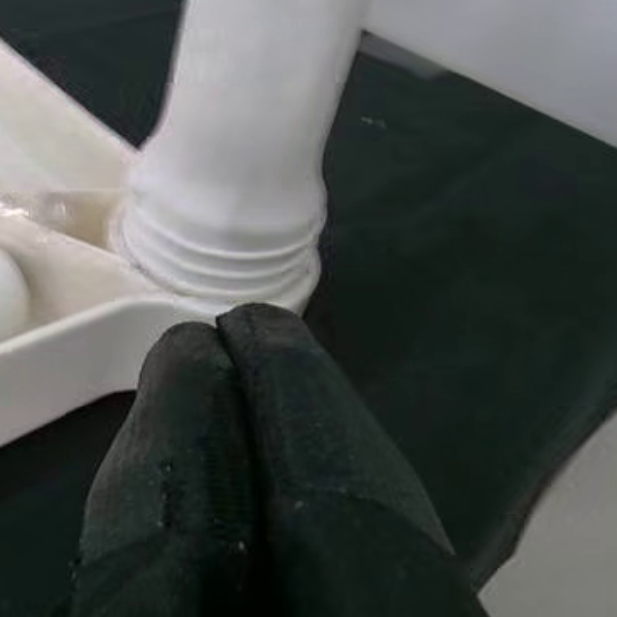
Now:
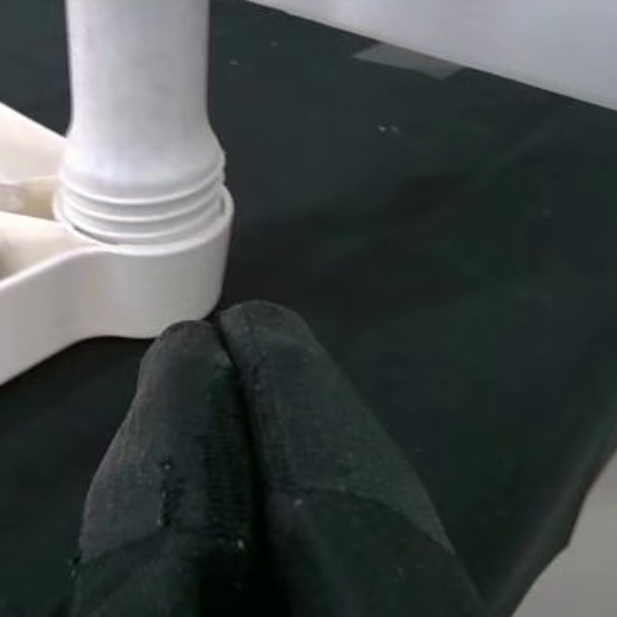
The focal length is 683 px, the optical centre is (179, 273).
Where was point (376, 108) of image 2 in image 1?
[440, 149]
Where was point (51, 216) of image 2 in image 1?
[104, 243]
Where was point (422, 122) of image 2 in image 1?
[487, 173]
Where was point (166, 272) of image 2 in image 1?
hidden
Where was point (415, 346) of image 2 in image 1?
[480, 447]
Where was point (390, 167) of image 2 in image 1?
[454, 222]
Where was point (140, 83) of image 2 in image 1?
[254, 117]
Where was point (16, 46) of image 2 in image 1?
[57, 7]
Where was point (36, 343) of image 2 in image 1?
[69, 394]
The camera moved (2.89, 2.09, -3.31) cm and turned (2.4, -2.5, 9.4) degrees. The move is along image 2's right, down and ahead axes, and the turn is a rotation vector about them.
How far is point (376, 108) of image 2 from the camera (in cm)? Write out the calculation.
Same point in image 1: (440, 149)
Lens distortion: small
Without the rotation = (440, 149) rotated by (-2.4, 2.5, -9.4) degrees = (451, 133)
Parallax in x = 451 - 376 = 75 px
Pixels from centre = 451 - 179 = 272 px
Depth = (focal length * move right - pixels from centre * move ahead) / parallax = (683 * 2.89 - 272 * (-3.31)) / 75 = (1973.87 - (-900.32)) / 75 = 2874.19 / 75 = 38.3 cm
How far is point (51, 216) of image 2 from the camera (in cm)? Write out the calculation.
Same point in image 1: (104, 243)
Lens distortion: small
Without the rotation = (104, 243) rotated by (-2.4, 2.5, -9.4) degrees = (132, 282)
Parallax in x = 132 - 51 = 81 px
Pixels from centre = 132 - 179 = -47 px
Depth = (focal length * move right - pixels from centre * move ahead) / parallax = (683 * 2.89 - (-47) * (-3.31)) / 81 = (1973.87 - 155.57) / 81 = 1818.3 / 81 = 22.4 cm
